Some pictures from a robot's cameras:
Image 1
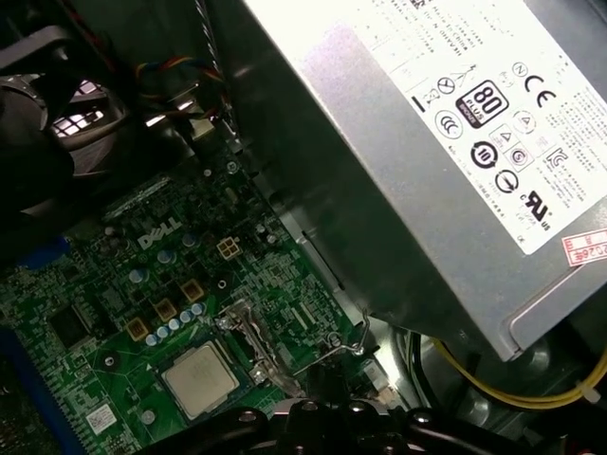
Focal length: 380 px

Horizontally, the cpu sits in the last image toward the left.
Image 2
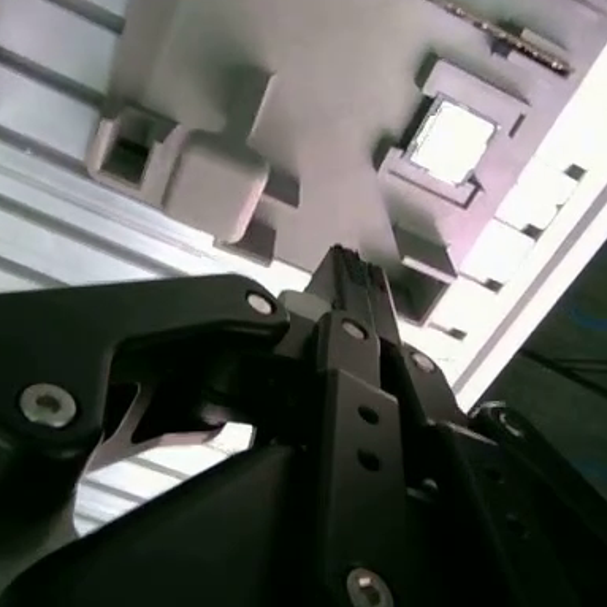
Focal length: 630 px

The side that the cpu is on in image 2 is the right.
